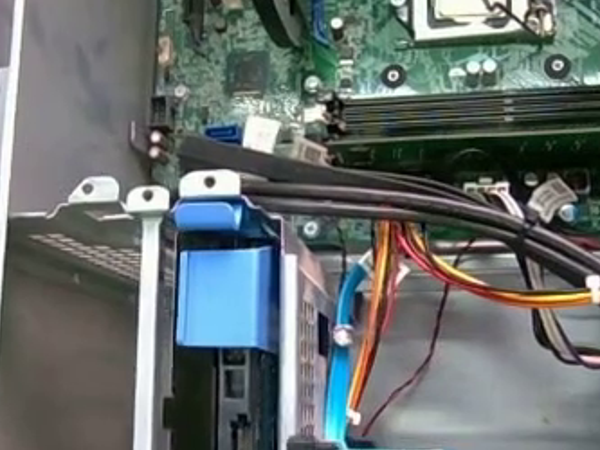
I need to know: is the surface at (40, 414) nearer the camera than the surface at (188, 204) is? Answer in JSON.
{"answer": false}
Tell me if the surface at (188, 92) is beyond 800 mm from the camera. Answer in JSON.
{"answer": false}
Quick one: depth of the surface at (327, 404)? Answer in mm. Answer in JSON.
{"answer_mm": 253}
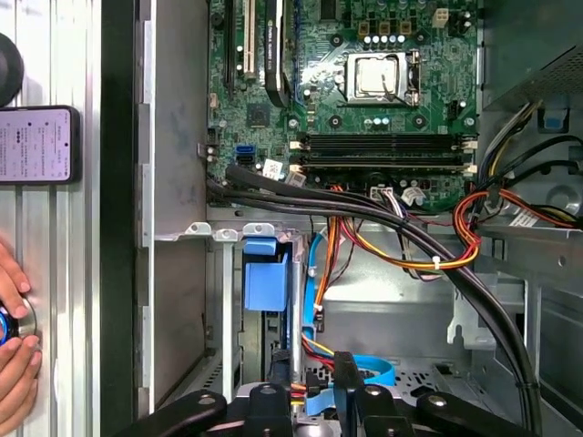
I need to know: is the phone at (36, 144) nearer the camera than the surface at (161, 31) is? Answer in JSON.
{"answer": false}
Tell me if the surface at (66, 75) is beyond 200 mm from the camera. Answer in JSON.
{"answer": true}
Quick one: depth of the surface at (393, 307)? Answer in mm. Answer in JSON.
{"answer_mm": 346}
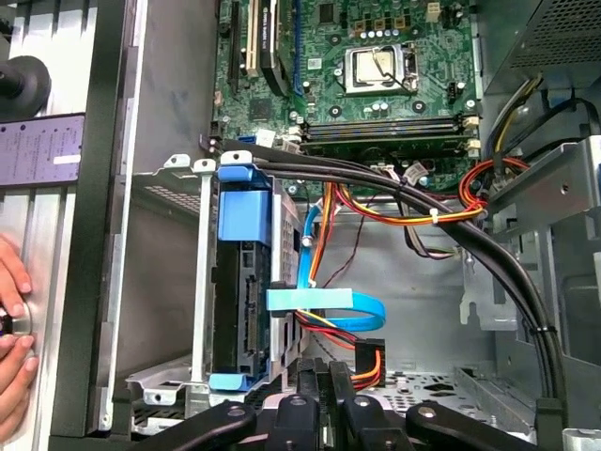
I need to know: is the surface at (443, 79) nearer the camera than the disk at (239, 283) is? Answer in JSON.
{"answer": false}
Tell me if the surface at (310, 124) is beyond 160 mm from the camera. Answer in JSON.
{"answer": true}
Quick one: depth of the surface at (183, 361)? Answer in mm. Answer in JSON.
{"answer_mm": 249}
